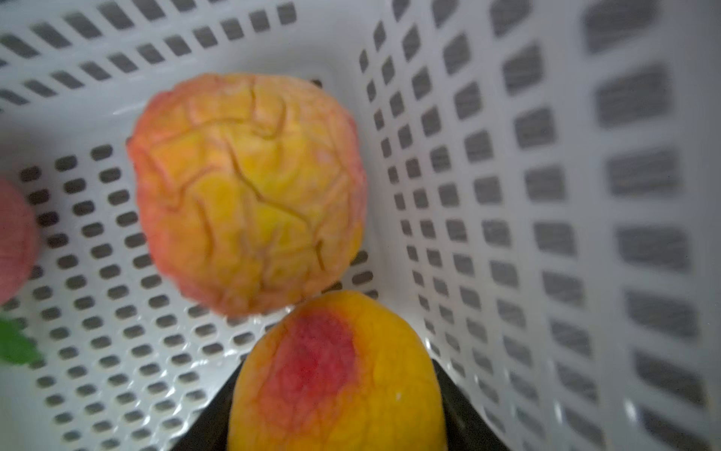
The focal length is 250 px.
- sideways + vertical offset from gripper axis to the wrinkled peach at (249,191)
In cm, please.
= left 2.4, up 6.8
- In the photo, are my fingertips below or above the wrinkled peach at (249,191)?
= below
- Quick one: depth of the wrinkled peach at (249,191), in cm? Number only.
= 6.1
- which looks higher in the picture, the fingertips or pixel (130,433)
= the fingertips
